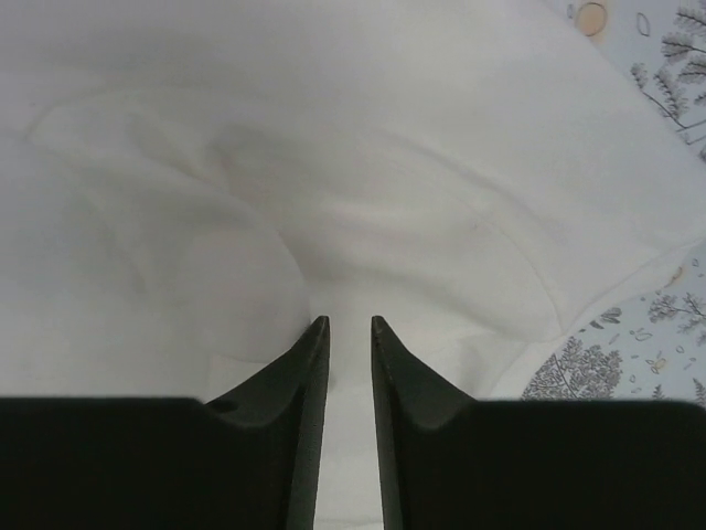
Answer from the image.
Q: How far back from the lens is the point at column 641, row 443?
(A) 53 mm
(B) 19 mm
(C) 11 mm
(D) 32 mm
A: D
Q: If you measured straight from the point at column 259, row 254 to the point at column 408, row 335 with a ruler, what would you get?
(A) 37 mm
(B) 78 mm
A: B
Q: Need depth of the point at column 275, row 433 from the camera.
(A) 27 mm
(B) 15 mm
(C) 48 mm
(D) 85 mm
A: C
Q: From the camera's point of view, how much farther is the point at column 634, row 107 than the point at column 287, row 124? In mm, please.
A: 30 mm
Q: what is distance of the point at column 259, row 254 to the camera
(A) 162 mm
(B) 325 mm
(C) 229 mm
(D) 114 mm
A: A
